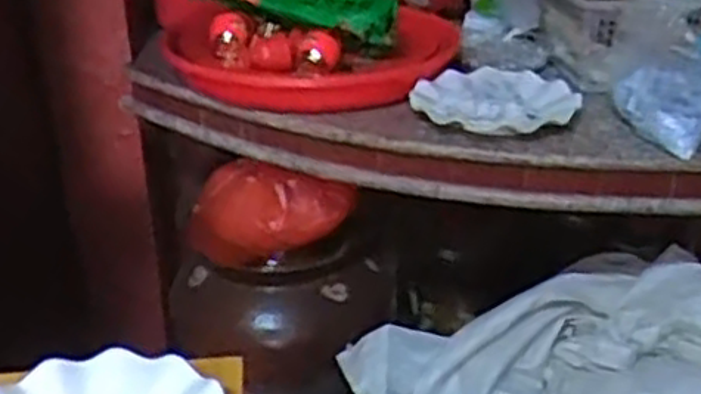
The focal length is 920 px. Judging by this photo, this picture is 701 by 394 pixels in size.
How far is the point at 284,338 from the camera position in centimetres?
123.2

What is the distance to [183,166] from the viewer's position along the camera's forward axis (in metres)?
1.443

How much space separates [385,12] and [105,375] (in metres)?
0.594

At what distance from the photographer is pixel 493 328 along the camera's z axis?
1.139 metres

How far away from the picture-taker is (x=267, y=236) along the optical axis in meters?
1.191

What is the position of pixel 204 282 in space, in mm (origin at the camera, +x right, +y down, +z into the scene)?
(-198, 117, 1275)

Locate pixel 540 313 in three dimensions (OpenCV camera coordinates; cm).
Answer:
(24.3, 14.9, 115.1)

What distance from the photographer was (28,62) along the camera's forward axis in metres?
1.259

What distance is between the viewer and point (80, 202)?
1.378 metres

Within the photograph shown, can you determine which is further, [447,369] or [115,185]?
[115,185]

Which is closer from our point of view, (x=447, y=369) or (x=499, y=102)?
(x=499, y=102)

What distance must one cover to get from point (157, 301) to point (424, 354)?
1.585ft

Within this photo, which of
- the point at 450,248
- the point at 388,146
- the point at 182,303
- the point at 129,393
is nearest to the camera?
the point at 129,393

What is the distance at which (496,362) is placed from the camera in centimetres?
113.9

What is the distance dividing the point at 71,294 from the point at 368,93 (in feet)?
2.215

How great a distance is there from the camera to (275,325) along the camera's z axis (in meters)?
1.214

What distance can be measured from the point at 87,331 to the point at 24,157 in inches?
11.87

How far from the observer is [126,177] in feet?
4.359

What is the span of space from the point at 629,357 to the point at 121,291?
772 millimetres

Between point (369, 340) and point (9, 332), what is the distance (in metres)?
0.617

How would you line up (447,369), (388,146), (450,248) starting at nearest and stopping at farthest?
(388,146) → (447,369) → (450,248)

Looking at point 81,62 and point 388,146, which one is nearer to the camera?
point 388,146

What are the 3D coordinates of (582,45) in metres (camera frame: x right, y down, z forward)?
(0.277, -0.182, 1.078)
